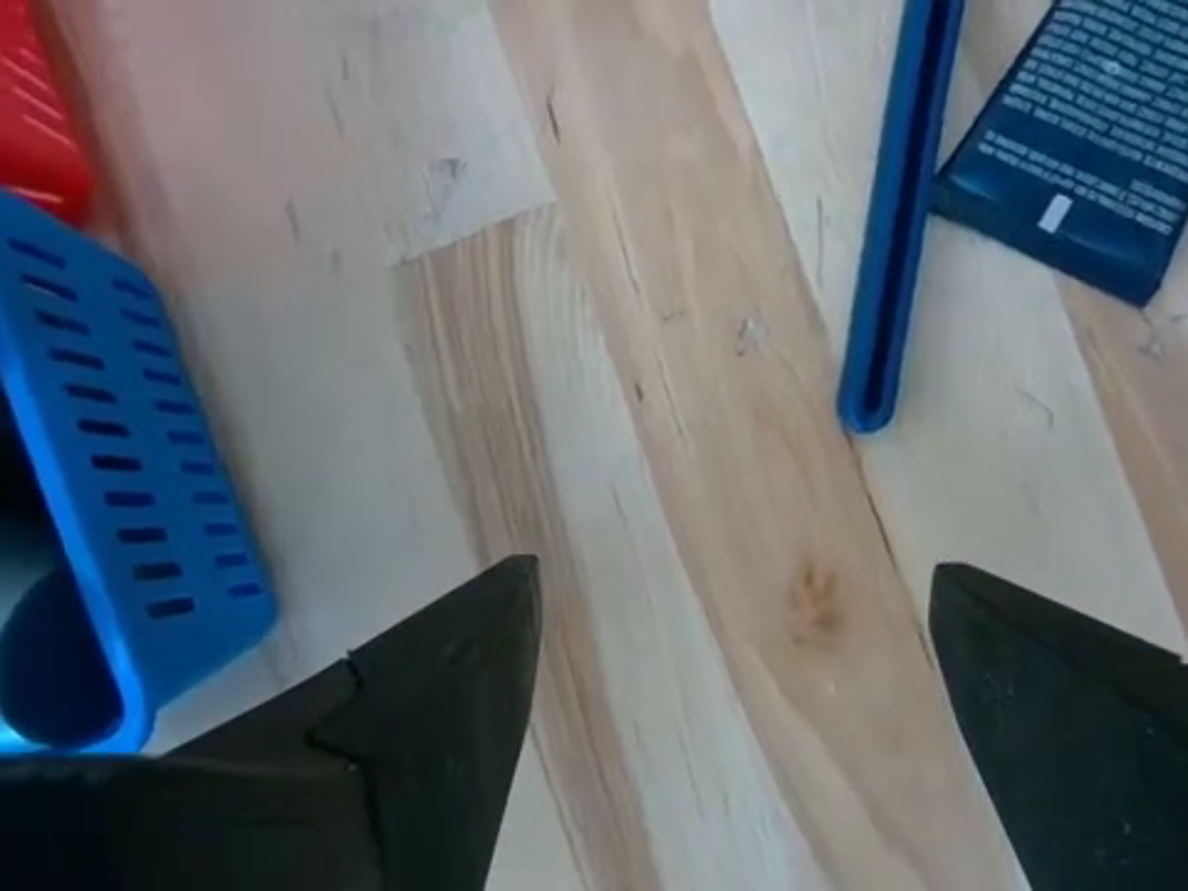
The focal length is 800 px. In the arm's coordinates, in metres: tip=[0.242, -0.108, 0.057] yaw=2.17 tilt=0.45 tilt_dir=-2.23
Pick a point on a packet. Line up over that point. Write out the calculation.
Packet: at (1117, 124)
Spot straight below the gripper: (756, 564)
Gap right in the picture ≈ 0.067 m
Gap up in the picture ≈ 0.081 m
Picture right, in the arm's axes = (cos(yaw), sin(yaw)) = (cos(2.17), sin(2.17)) = (-0.564, 0.826)
Picture up, in the arm's axes = (-sin(yaw), cos(yaw)) = (-0.826, -0.564)
Move = gap right · picture right + gap up · picture up = 0.067 · (-0.564, 0.826) + 0.081 · (-0.826, -0.564) = (-0.105, 0.010) m
Target = tip + move = (0.242, -0.108) + (-0.105, 0.010) = (0.137, -0.098) m
Length of the move = √((-0.105)² + 0.010²) = 0.105 m
Lined up to begin with (within 0.02 m)? 0.105 ≥ 0.02, so no
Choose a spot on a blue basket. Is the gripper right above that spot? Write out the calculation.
Blue basket: at (142, 471)
Spot straight below the gripper: (756, 564)
Gap right in the picture ≈ -0.114 m
Gap up in the picture ≈ 0.019 m
Picture right, in the arm's axes = (cos(yaw), sin(yaw)) = (cos(2.17), sin(2.17)) = (-0.564, 0.826)
Picture up, in the arm's axes = (-sin(yaw), cos(yaw)) = (-0.826, -0.564)
Move = gap right · picture right + gap up · picture up = -0.114 · (-0.564, 0.826) + 0.019 · (-0.826, -0.564) = (0.049, -0.105) m
Target = tip + move = (0.242, -0.108) + (0.049, -0.105) = (0.291, -0.213) m
Length of the move = √(0.049² + (-0.105)²) = 0.116 m
Lined up (within 0.02 m)? 0.116 ≥ 0.02, so no
